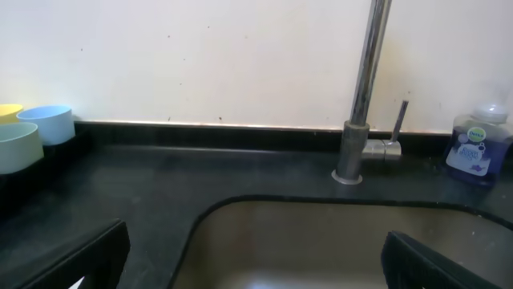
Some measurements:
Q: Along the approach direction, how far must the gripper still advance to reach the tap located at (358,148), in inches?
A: 11
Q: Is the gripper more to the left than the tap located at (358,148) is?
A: Yep
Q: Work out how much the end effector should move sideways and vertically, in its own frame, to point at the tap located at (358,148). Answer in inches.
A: 6 to the right and 4 down
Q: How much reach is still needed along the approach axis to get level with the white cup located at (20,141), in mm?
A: 248
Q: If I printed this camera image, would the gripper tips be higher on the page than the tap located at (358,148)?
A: Nope
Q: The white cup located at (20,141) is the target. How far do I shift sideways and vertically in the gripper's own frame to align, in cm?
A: 33 to the left and 9 down
